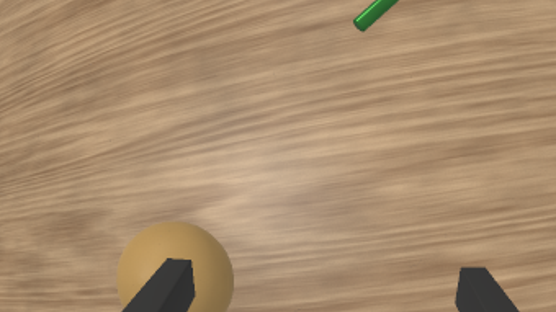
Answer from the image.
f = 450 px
1. Roughly how far is the ball at x=180, y=245 from the spot at x=314, y=159 in the actual scene (cm)?
9.5 cm
2. camera to the ball at x=180, y=245 longer than camera to the spot at x=152, y=102?
No
3. Could you figure out which of the spot at x=370, y=242 and the spot at x=35, y=102 is farther away?
The spot at x=35, y=102
4. i need the depth for the spot at x=219, y=270
Answer in cm.
22.8 cm
